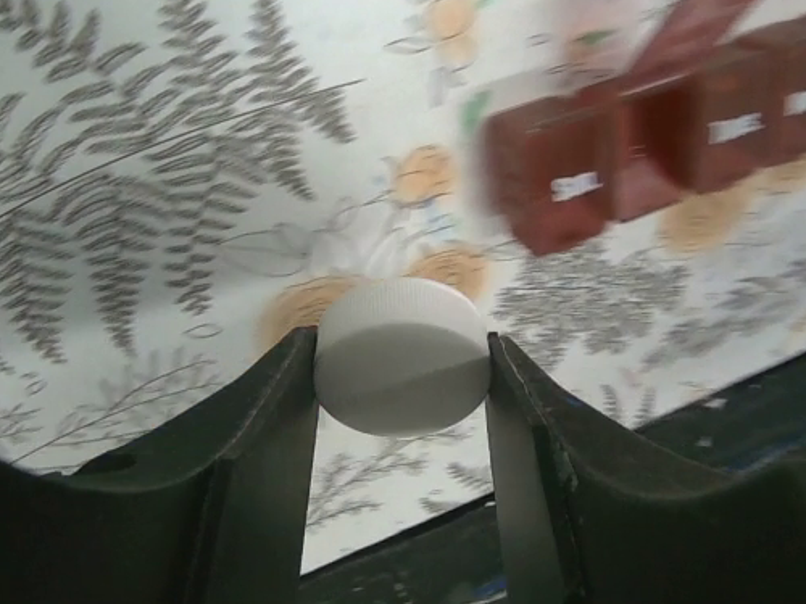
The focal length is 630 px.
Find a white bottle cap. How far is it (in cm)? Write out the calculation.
Location: (400, 358)
Endpoints: (315, 356), (489, 356)
Apparent size = 489 - 315 = 174 px
Physical size ≈ 3.6 cm
Depth = focal length · physical size / apparent size = 630 · 3.6 / 174 = 13.0 cm
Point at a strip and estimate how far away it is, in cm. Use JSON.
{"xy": [729, 121], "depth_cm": 18.2}
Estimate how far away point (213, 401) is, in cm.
9.9
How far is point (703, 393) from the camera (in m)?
0.294
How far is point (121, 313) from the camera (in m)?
0.170
